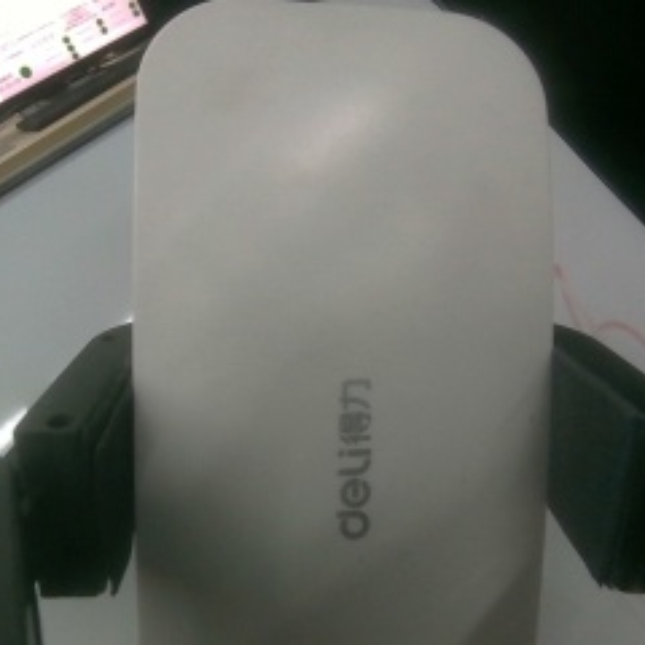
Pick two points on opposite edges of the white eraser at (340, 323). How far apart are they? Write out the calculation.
Actual size: about 5.9 cm
Endpoints: (135, 323), (549, 323)
Size in the image = 549 - 135 = 414 px
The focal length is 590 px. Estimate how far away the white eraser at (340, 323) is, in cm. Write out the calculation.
Depth = focal length * actual size / size in the image = 590 * 5.9 / 414 = 8.4 cm
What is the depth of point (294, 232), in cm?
8.1
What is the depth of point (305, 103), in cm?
8.4
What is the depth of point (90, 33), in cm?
148.8
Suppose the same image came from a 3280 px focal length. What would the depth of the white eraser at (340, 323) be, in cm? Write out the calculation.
Depth = focal length * actual size / size in the image = 3280 * 5.9 / 414 = 46.7 cm
